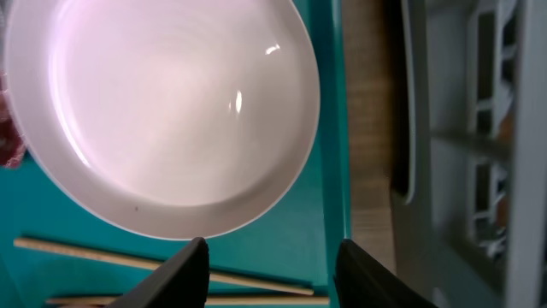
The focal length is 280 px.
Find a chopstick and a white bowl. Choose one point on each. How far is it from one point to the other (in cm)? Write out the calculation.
Chopstick: pixel (27, 243), depth ≈ 22.1 cm
White bowl: pixel (164, 86), depth ≈ 17.4 cm
Difference in the image plane ≈ 17.2 cm
Depth difference = 22.1 − 17.4 = 4.7 cm
Distance = √(difference in the image plane² + depth difference²) = √(17.2² + 4.7²) = 17.8 cm
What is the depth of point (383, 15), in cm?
16.1
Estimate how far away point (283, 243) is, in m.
0.208
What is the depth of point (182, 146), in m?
0.185
